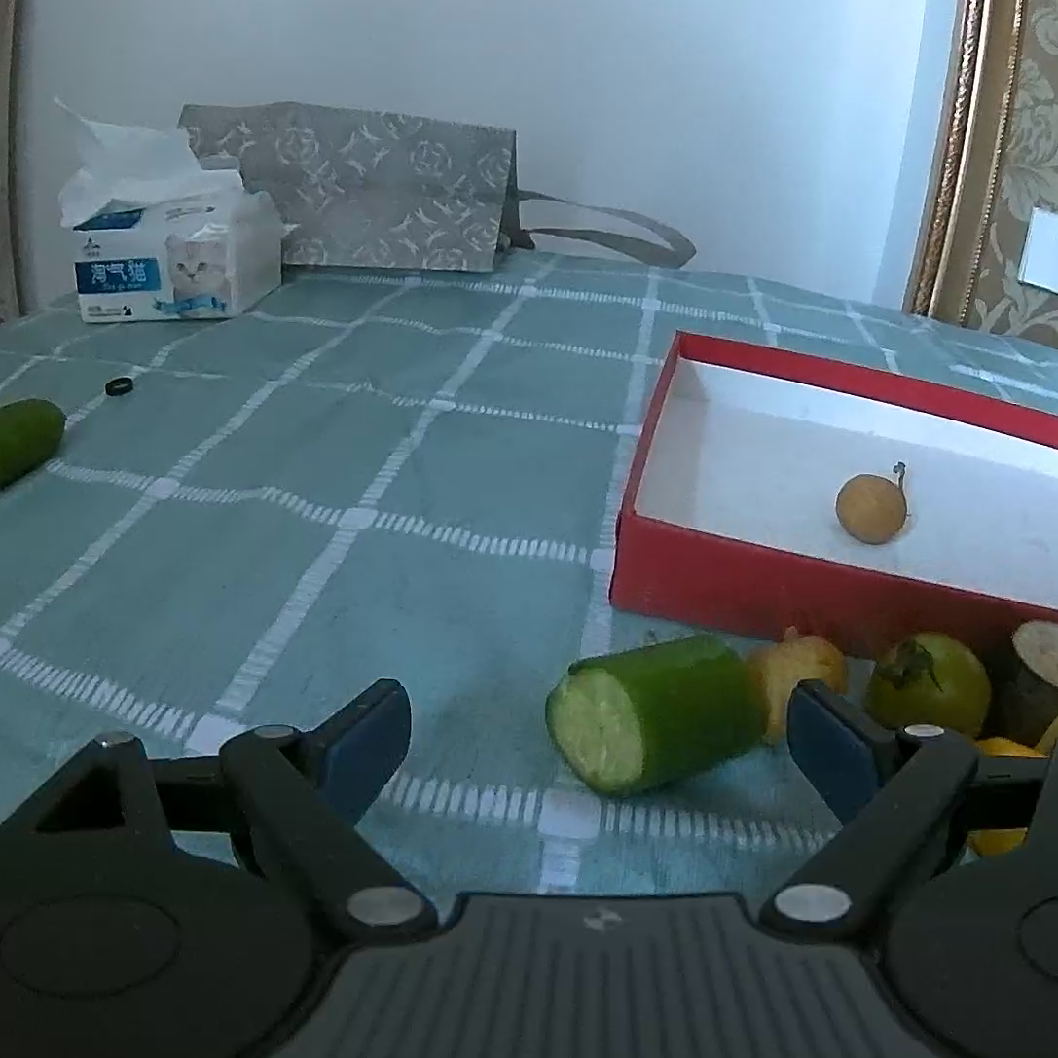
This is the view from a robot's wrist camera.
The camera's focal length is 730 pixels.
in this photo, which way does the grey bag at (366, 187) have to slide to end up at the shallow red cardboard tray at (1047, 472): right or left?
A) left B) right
B) right
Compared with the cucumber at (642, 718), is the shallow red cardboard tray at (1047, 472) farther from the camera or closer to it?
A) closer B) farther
B) farther
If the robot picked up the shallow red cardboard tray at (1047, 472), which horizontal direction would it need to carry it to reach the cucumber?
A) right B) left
B) left
